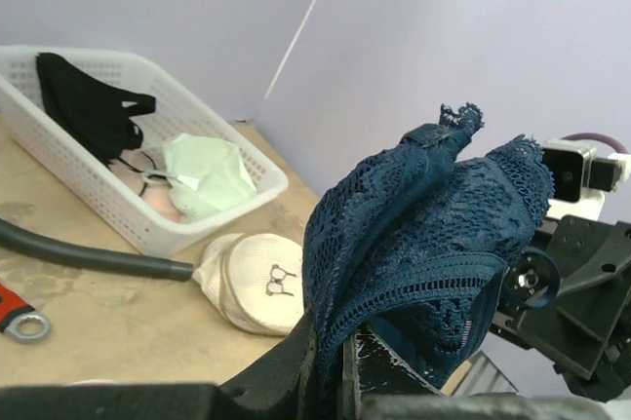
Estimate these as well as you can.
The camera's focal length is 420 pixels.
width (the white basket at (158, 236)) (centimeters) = 34.8
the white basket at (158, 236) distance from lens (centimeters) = 48.4
